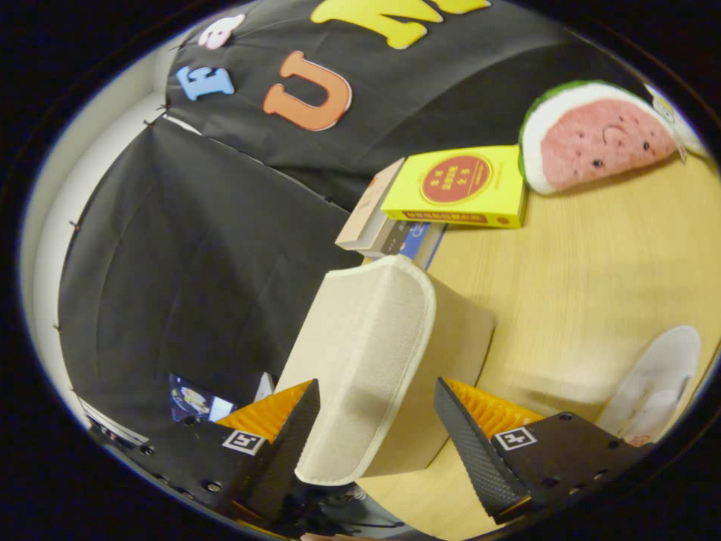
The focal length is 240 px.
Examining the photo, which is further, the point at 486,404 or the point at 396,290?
the point at 396,290

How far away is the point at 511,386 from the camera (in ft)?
0.624

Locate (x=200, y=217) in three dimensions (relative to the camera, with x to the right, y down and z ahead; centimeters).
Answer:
(-69.1, -26.0, 84.3)

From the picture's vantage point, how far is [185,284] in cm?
81.5

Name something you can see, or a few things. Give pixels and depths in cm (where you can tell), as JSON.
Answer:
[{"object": "storage box", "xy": [375, 361], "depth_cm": 16.5}, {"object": "wooden table", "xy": [592, 270]}, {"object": "yellow box", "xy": [458, 187], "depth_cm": 35.2}, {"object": "white shoe", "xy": [652, 388]}, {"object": "watermelon slice", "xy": [596, 135]}]

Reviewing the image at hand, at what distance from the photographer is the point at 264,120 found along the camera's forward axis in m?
0.686

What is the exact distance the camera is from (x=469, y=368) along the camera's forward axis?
0.714 feet

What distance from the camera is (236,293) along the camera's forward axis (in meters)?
0.898

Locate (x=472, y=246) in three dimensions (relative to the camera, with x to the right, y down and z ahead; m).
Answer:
(0.181, -0.047, 0.361)

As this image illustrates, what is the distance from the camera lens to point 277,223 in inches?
37.44

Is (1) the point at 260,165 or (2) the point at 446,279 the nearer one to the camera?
(2) the point at 446,279

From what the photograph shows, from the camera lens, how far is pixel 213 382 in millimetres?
821

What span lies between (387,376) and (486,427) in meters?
0.098

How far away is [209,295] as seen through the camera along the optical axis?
33.72 inches

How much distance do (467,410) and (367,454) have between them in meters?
0.112

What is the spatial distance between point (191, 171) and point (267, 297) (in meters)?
0.777

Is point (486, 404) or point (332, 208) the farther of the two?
point (332, 208)

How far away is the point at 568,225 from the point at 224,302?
1.080 meters
